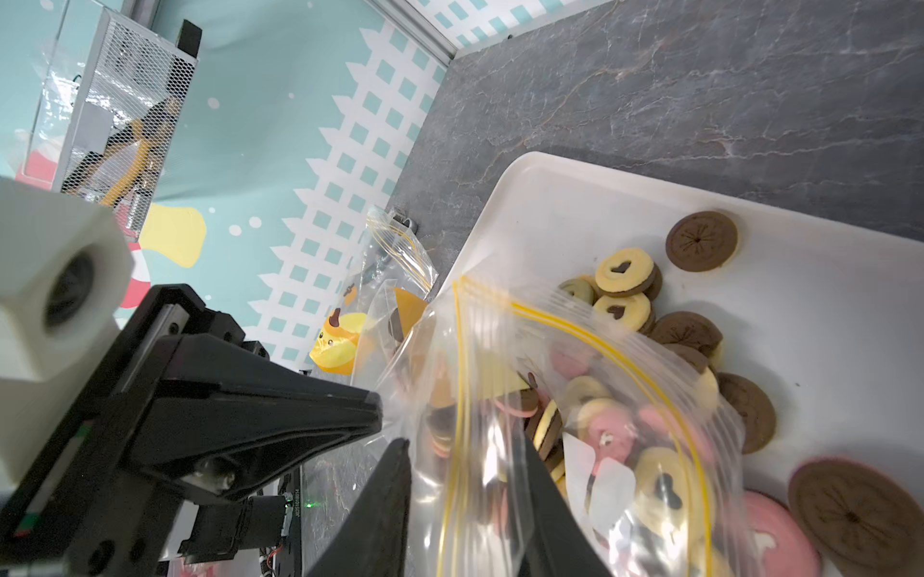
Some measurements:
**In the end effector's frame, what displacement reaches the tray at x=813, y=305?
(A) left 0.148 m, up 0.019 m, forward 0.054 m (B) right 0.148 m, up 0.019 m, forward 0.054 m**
B

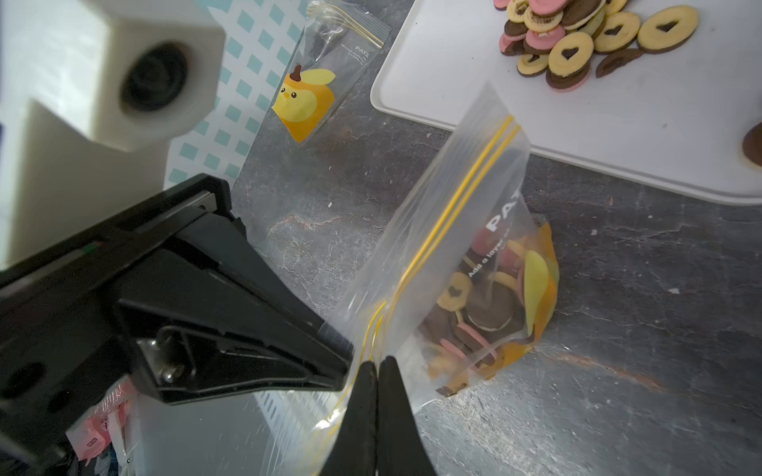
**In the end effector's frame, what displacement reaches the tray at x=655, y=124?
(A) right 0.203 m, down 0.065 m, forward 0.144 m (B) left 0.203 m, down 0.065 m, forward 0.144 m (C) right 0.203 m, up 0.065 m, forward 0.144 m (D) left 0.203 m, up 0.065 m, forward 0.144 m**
C

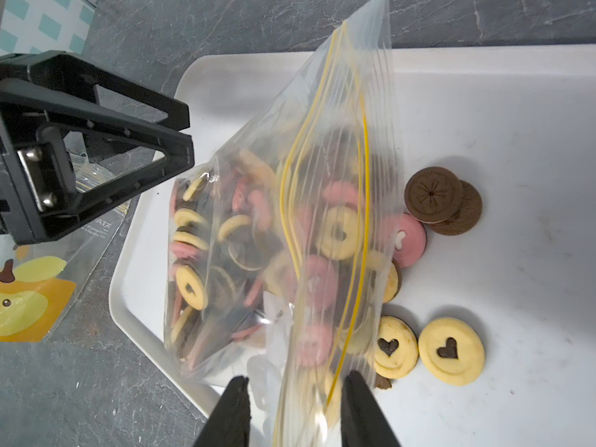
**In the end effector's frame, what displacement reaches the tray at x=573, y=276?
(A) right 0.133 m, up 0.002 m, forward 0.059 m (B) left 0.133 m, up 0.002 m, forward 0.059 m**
A

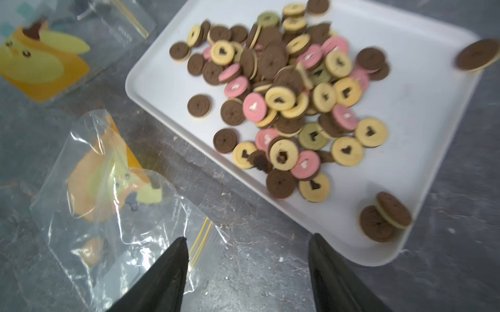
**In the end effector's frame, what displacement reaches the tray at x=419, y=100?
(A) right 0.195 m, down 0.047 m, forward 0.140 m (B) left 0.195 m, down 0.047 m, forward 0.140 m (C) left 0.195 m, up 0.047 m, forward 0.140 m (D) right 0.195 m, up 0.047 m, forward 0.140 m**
D

